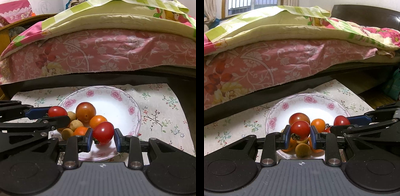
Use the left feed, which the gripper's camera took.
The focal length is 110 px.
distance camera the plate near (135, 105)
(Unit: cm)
21.7 centimeters
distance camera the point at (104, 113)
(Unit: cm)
24.5 centimeters
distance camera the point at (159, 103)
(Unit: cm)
24.5 centimeters
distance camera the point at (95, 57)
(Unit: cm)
27.3 centimeters
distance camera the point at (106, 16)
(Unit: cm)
22.4 centimeters
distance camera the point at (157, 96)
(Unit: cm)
26.1 centimeters
